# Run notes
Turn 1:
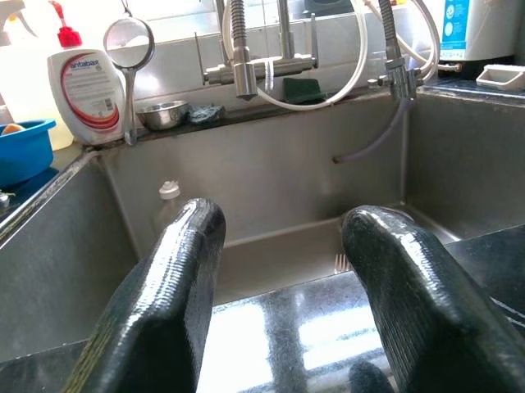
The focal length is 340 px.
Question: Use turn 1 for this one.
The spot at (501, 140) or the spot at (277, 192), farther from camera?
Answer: the spot at (277, 192)

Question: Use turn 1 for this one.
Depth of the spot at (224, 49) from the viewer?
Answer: 50.1 cm

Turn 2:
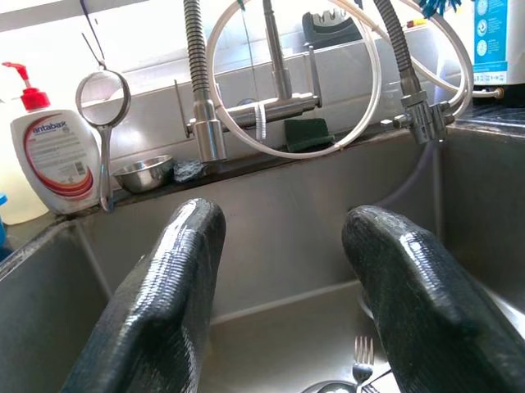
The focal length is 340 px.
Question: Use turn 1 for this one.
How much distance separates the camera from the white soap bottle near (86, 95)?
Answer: 46.6 cm

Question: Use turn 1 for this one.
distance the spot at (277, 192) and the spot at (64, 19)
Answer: 41.0 cm

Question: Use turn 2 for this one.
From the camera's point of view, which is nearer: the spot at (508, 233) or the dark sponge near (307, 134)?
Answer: the spot at (508, 233)

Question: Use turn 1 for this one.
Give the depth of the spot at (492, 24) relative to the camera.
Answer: 47.8 cm

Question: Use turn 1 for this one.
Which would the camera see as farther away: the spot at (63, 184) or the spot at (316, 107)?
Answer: the spot at (316, 107)

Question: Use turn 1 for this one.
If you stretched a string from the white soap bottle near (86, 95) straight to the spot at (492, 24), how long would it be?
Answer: 59.8 cm

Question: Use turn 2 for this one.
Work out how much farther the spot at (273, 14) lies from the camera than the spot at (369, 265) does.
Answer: 32.9 cm

